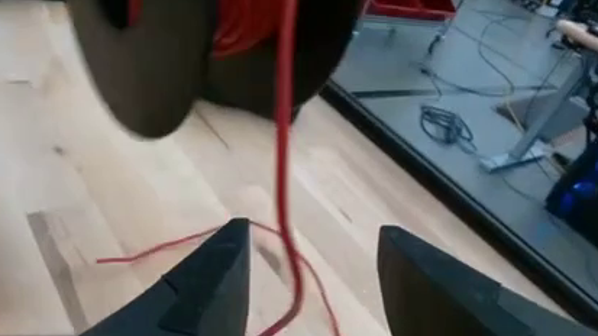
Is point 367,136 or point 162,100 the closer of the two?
point 162,100

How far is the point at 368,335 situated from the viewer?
306mm

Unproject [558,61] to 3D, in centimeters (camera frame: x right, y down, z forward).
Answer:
(228.5, -94.2, 423.4)

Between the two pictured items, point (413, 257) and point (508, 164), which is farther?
point (508, 164)

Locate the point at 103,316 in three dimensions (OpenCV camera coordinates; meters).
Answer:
(-0.105, 0.080, 0.247)

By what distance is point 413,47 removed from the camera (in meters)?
3.780

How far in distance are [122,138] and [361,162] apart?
0.235 metres

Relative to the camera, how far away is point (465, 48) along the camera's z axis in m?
4.223

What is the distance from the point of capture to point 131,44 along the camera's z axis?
8.7 centimetres

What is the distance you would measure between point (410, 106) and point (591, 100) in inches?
34.75

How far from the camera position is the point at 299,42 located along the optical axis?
9.3 cm

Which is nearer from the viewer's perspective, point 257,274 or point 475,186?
point 257,274

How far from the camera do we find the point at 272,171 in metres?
0.410

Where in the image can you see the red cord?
[284, 174]

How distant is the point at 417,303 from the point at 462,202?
402mm

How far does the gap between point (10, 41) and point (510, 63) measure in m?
4.412

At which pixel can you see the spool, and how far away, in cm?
(209,0), 6.7 cm

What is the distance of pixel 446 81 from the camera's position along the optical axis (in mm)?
3374

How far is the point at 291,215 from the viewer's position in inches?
14.70
